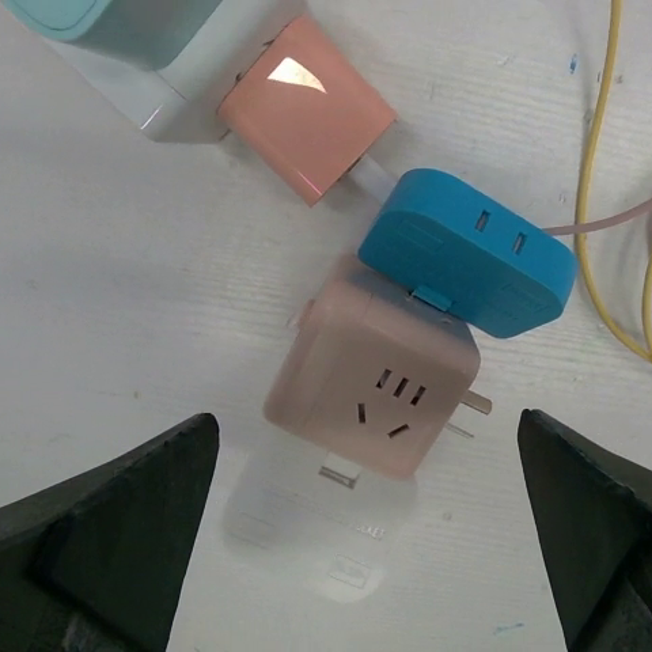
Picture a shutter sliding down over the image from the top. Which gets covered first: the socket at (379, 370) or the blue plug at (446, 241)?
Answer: The blue plug
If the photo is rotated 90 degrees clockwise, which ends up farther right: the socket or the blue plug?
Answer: The blue plug
